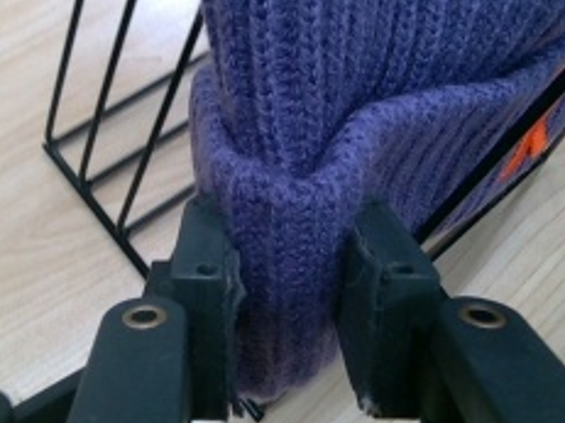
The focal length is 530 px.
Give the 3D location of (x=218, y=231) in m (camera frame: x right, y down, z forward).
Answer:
(-0.010, 0.003, 0.084)

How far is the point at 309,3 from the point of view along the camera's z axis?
0.072 meters

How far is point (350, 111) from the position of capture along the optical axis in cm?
8.6

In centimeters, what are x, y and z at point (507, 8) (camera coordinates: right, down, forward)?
(3.5, -3.2, 8.8)

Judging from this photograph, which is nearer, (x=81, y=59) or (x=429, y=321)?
(x=429, y=321)

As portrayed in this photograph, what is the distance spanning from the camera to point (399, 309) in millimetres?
75

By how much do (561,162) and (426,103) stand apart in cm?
22.3

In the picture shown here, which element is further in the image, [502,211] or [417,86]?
[502,211]

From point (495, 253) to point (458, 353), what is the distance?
0.201 metres

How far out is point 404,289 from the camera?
0.244ft

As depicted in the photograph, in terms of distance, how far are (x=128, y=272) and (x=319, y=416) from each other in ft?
0.319

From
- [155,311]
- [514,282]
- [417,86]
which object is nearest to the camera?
[155,311]

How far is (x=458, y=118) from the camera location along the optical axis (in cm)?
9.4

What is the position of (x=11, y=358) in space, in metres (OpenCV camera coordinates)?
(-0.108, 0.058, 0.201)

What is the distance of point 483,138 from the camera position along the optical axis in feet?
0.332

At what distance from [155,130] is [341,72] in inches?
5.67

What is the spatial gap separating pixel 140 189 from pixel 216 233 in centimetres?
17.1

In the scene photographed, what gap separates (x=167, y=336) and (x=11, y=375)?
0.556 ft

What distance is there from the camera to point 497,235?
0.254 m

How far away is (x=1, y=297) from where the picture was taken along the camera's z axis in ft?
0.695

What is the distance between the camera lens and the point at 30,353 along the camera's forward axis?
20.3cm

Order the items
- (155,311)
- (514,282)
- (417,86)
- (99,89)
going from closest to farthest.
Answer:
(155,311)
(417,86)
(514,282)
(99,89)
